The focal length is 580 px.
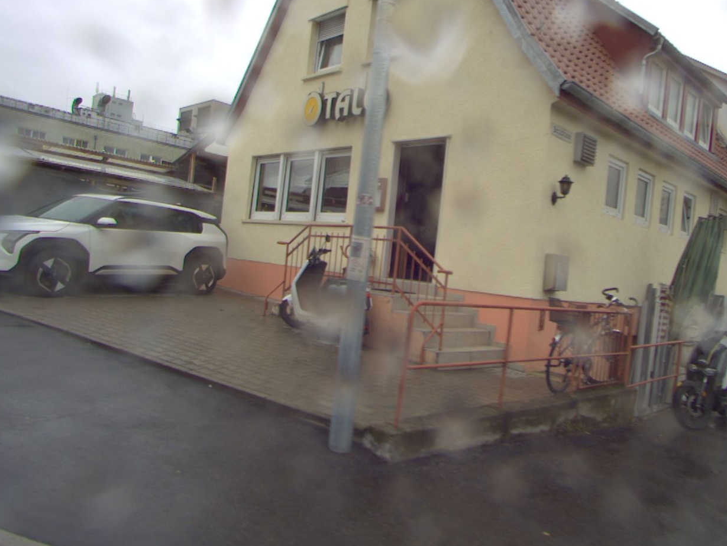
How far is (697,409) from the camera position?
266 inches

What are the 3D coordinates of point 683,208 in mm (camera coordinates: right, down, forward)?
(6013, -1165, 10483)

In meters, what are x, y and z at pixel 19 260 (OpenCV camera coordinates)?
(-4.71, -0.17, 8.50)

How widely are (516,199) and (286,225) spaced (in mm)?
5318

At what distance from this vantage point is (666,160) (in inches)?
379

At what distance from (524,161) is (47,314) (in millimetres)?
6251

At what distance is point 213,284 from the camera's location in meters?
11.2

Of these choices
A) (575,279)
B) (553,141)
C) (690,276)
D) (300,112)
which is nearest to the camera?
(553,141)

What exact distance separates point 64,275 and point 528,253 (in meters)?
6.69

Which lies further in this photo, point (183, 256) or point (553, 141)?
point (183, 256)

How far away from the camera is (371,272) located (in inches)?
161

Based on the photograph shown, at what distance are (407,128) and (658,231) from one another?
4.73m

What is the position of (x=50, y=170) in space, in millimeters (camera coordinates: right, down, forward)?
(-6543, -2089, 12878)

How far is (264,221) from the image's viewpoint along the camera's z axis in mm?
12125

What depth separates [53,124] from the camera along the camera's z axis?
73.2 meters

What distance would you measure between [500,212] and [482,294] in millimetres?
1105

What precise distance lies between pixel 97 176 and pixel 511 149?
28.0 ft

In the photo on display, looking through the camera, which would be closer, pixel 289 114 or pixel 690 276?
pixel 690 276

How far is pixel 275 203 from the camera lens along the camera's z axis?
46.2 feet

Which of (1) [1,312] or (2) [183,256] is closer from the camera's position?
(1) [1,312]

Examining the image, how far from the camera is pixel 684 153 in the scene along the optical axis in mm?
9403

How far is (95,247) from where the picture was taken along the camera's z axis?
9278mm

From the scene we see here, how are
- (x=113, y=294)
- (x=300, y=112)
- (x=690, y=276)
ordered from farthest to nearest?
(x=300, y=112) → (x=113, y=294) → (x=690, y=276)
